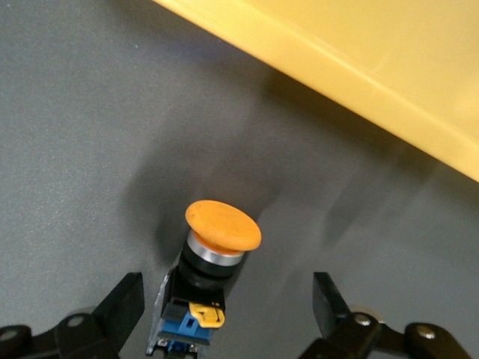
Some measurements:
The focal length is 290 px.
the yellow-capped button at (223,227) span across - 37 mm
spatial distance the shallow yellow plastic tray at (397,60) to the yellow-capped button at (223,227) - 121 mm
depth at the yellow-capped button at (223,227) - 132 mm
